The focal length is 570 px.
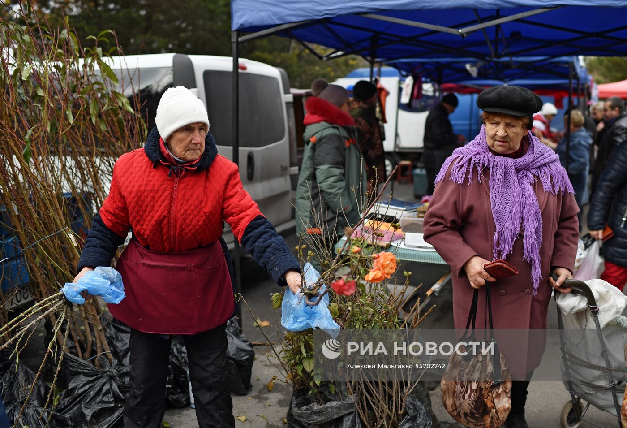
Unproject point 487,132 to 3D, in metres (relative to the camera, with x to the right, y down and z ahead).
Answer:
(0.78, -0.36, 2.54)

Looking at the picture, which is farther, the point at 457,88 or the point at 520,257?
the point at 457,88

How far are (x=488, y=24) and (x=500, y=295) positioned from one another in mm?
1965

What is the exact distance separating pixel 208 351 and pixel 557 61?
312 inches

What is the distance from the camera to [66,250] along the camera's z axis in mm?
3262

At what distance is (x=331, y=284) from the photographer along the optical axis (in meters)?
1.85

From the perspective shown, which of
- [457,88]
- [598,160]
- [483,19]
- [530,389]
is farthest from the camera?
[457,88]

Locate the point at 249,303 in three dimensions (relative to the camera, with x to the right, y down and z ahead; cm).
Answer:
(-59, 82, 520)

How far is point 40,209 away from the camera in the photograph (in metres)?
3.00

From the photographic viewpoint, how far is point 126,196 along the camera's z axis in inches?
90.0

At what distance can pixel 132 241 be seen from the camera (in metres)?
2.43

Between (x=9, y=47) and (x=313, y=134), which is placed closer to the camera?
(x=9, y=47)

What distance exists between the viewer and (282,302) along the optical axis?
2.33 metres

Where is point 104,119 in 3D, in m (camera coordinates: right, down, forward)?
(-1.25, -0.56, 3.38)

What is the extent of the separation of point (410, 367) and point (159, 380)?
3.78 feet

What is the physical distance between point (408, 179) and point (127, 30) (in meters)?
8.10

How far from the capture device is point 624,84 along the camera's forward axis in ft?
43.1

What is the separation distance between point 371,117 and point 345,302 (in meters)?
3.51

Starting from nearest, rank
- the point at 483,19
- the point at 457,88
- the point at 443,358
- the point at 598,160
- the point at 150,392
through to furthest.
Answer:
the point at 150,392 → the point at 443,358 → the point at 483,19 → the point at 598,160 → the point at 457,88

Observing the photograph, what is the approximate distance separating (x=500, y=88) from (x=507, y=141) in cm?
23

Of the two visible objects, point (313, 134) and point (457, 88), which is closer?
point (313, 134)

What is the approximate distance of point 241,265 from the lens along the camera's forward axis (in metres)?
6.37

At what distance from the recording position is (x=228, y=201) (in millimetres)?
2344
